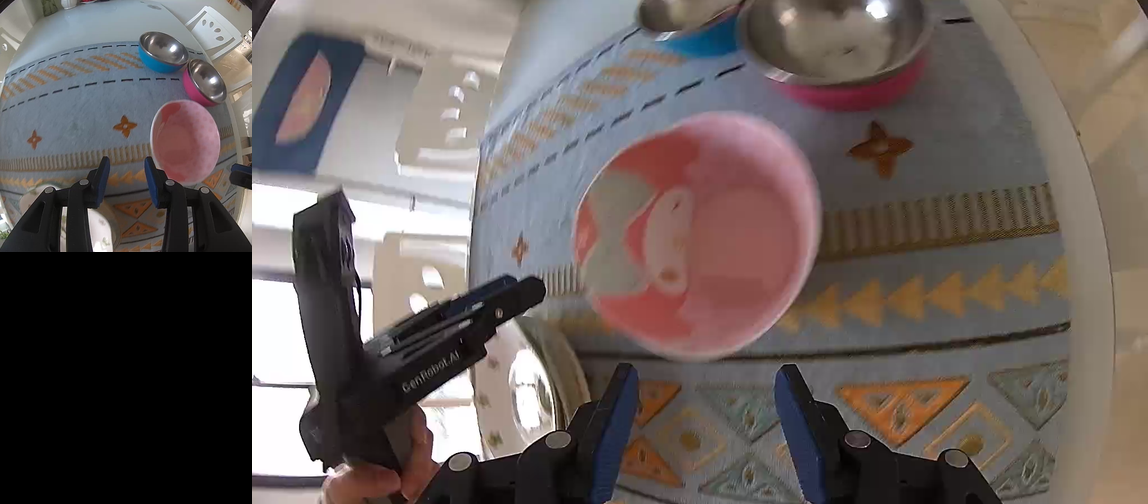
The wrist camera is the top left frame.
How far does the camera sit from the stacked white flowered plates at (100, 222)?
0.137 m.
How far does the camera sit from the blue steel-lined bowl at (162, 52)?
0.243 m.
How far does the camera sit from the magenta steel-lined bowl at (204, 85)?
0.238 m.
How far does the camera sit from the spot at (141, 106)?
0.234 m.
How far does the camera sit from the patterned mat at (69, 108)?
0.220 m.
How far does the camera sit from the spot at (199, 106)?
0.180 m.
